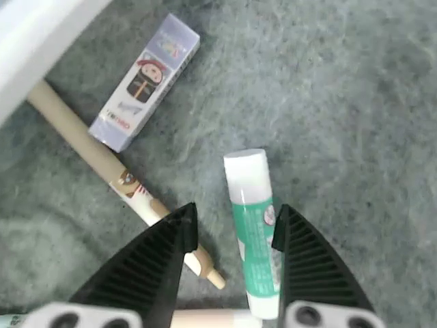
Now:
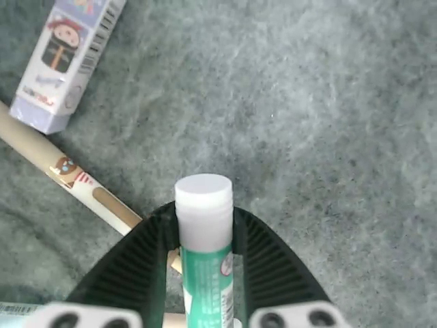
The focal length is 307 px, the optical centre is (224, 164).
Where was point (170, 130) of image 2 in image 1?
[218, 158]
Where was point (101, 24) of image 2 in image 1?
[180, 67]
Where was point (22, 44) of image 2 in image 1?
[102, 70]
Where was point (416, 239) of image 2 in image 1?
[413, 275]
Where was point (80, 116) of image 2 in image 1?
[141, 139]
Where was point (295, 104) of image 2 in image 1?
[326, 148]
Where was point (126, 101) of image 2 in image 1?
[185, 130]
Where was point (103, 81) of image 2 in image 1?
[167, 111]
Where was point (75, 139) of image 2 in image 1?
[134, 158]
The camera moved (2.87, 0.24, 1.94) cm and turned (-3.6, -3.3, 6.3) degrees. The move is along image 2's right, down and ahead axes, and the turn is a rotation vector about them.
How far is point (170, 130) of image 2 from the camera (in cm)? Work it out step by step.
Match in image 1: (218, 158)
Lens distortion: small
Without the rotation = (218, 158) rotated by (3.6, 3.3, -6.3) degrees = (234, 138)
Parallax in x = 234 − 170 = 64 px
Pixels from centre = 234 − 224 = 10 px
Depth = (focal length × move right − pixels from centre × move ahead) / parallax = (307 × 2.87 − 10 × 1.94) / 64 = (881.09 − 19.4) / 64 = 861.69 / 64 = 13.5 cm
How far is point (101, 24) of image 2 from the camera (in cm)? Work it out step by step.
Match in image 1: (180, 67)
Lens distortion: small
Without the rotation = (180, 67) rotated by (3.6, 3.3, -6.3) degrees = (186, 51)
Parallax in x = 186 − 101 = 85 px
Pixels from centre = 186 − 224 = -38 px
Depth = (focal length × move right − pixels from centre × move ahead) / parallax = (307 × 2.87 − (-38) × 1.94) / 85 = (881.09 − (-73.72)) / 85 = 954.81 / 85 = 11.2 cm
